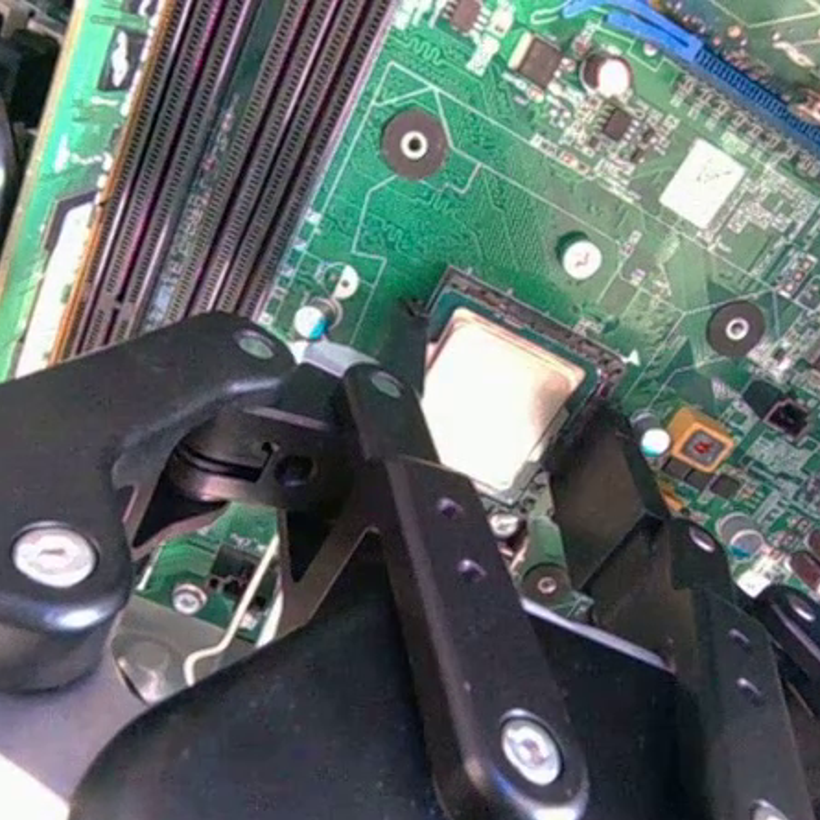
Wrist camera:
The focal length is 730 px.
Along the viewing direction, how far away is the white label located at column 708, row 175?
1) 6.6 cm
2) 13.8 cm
2
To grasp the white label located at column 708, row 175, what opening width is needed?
1.1 cm.
